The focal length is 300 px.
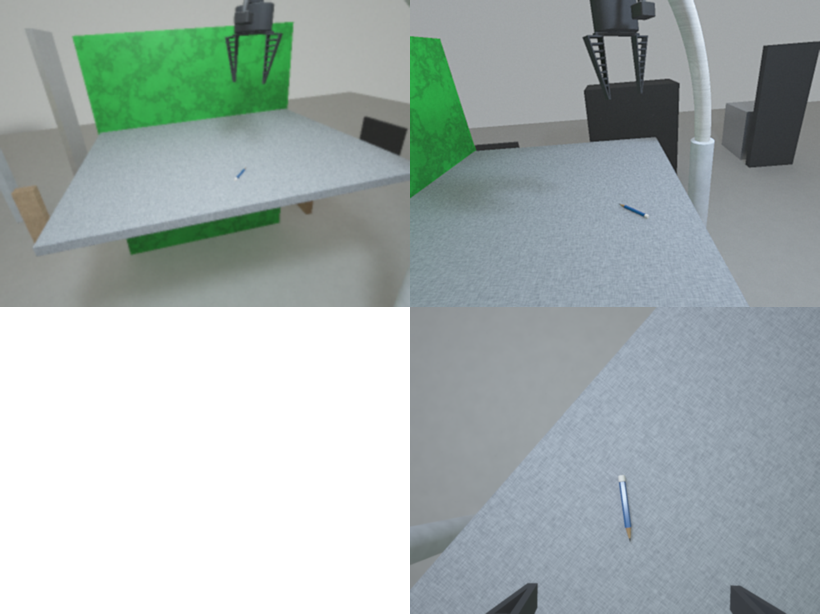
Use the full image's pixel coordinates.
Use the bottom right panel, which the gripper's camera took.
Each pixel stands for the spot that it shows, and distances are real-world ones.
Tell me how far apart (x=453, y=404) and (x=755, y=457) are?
4.269 ft

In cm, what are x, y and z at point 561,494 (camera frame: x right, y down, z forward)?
(-7.5, 4.8, 41.5)

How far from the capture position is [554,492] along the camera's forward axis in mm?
415

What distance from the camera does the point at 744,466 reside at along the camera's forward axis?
42.6cm

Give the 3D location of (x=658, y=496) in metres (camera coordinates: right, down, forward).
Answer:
(0.062, 0.050, 0.418)

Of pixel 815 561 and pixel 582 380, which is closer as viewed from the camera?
pixel 815 561

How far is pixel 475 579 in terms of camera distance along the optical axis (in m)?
0.401

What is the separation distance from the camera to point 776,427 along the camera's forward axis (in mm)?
432

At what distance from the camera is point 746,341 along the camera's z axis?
443 mm

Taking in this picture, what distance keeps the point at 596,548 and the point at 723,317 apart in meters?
0.388

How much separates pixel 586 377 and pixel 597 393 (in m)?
0.960

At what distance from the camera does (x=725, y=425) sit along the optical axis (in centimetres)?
43.0

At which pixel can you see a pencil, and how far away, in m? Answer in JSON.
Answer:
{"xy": [625, 505], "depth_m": 0.407}

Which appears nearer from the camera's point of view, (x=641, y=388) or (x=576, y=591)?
(x=576, y=591)

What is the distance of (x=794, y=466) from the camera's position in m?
0.428

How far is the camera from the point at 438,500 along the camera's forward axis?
50.10 inches

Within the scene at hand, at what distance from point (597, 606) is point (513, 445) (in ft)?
3.383
